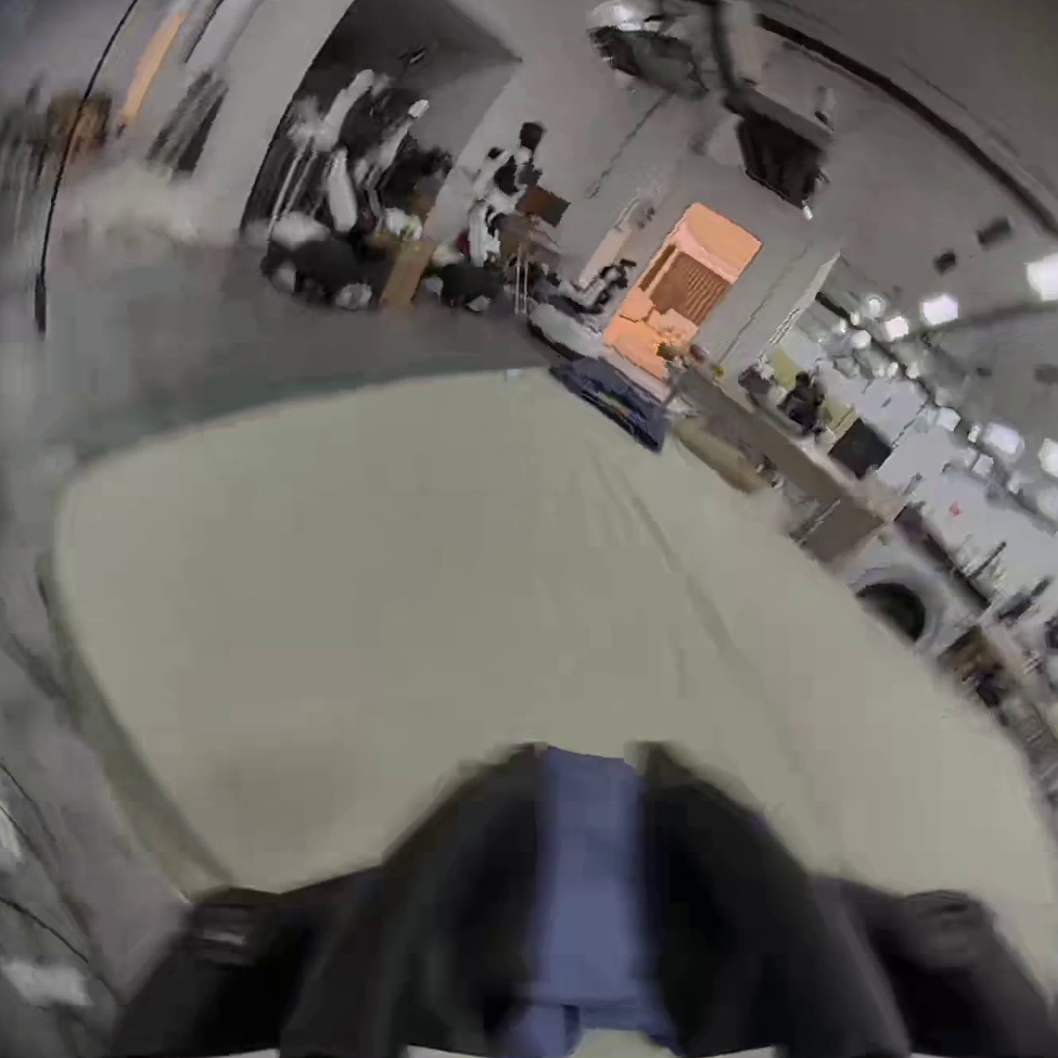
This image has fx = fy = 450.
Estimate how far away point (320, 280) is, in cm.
172.5
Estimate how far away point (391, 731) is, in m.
0.238
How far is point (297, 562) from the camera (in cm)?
27.6
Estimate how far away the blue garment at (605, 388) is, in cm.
98.7
